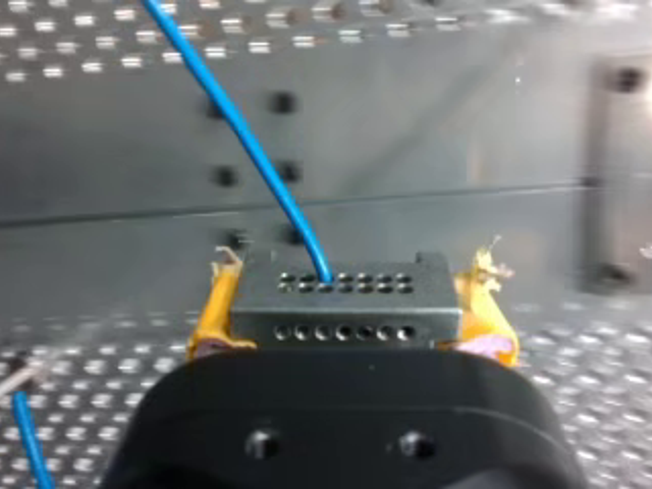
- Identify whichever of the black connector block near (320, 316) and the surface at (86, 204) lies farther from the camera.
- the surface at (86, 204)
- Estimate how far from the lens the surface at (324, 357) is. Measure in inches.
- 3.3 inches
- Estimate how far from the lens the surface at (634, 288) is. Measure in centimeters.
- 25.8 centimeters
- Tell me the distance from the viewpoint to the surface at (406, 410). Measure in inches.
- 3.0 inches
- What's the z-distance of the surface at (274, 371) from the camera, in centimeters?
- 8.2 centimeters
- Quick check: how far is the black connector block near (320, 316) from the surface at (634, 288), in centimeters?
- 19.8 centimeters
